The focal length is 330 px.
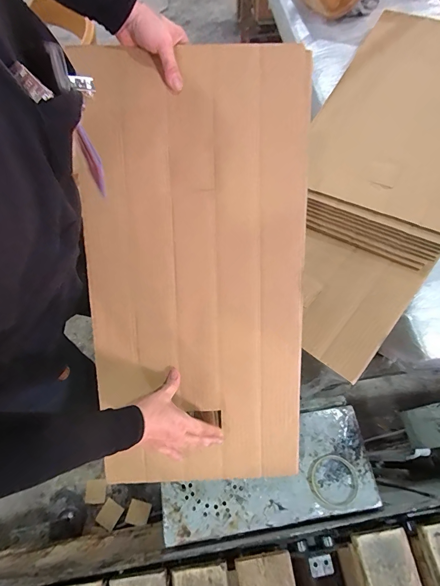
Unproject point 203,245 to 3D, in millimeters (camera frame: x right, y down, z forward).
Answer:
(-28, -79, 549)

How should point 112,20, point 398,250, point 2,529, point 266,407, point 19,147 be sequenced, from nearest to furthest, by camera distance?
point 19,147 → point 112,20 → point 266,407 → point 398,250 → point 2,529

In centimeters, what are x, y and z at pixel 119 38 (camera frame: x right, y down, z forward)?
(-14.3, -36.4, 47.3)

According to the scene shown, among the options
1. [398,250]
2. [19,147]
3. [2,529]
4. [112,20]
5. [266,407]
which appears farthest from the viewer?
[2,529]

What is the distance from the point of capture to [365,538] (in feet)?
1.801

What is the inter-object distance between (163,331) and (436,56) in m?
1.032

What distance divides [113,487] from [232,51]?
123.7 cm

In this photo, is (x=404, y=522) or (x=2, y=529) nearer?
(x=404, y=522)

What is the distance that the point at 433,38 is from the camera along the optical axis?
0.893 m

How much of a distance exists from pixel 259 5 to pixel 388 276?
2.064m

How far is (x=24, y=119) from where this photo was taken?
232 millimetres

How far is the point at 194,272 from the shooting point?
556mm

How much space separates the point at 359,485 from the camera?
2.038ft

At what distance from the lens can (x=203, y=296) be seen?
560mm

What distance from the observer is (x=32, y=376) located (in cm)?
52.4

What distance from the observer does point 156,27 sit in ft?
1.460

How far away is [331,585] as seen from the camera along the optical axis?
80.6 cm

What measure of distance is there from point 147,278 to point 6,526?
1109 mm

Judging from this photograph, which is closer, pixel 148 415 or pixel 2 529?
pixel 148 415

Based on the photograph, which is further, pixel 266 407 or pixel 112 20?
pixel 266 407

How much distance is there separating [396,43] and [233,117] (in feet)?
2.589

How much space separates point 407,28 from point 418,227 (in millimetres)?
700

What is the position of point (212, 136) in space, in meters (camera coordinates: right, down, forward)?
(-0.011, -0.243, 0.514)
